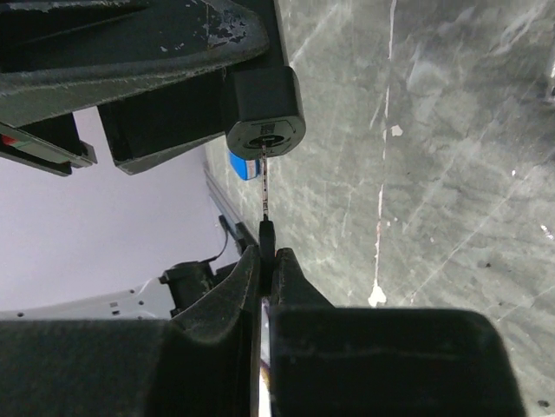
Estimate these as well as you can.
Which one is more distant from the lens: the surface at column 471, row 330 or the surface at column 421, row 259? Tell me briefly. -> The surface at column 421, row 259 sits farther back.
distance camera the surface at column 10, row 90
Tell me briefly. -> The surface at column 10, row 90 sits about 0.095 m away.
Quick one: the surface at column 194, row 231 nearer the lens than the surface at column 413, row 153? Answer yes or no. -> No.
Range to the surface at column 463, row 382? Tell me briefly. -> Estimated at 0.029 m.
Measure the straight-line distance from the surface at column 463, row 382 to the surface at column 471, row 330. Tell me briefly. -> About 0.005 m, straight-line.
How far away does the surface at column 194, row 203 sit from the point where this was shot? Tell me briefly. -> Its depth is about 0.791 m.
